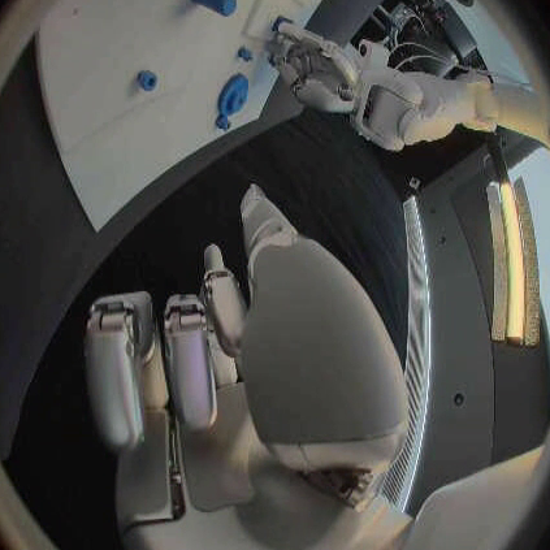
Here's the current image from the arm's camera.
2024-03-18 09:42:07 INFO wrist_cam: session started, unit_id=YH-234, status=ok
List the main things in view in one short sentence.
In view are two robotic hands, a robot arm, a white surface, several blue parts, some cables and a glowing light strip.

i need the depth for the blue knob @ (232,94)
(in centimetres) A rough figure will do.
21

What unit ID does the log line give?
The unit ID is YH-234.

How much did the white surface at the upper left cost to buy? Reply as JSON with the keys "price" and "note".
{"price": null, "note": "The photo doesn't show what it cost."}

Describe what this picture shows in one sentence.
A fisheye view past a robot's pale grey hand shows a second robotic hand reaching toward blue parts on a white surface.

